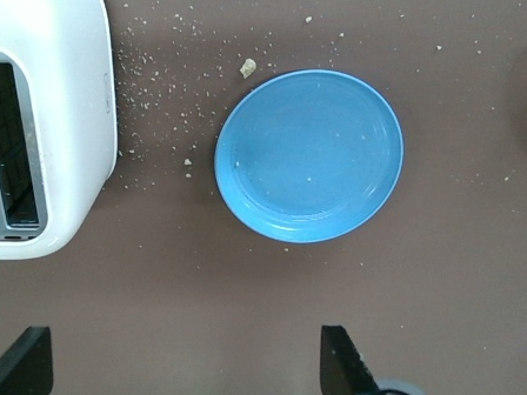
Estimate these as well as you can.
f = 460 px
the blue plate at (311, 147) side-to-side offset from the jaws: Right 4.4in
gripper tip distance to the white toaster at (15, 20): 9.1in
Own-frame vertical end effector shift toward the blue plate: Up
the blue plate ahead of fingertips along the gripper's axis: 13.2in
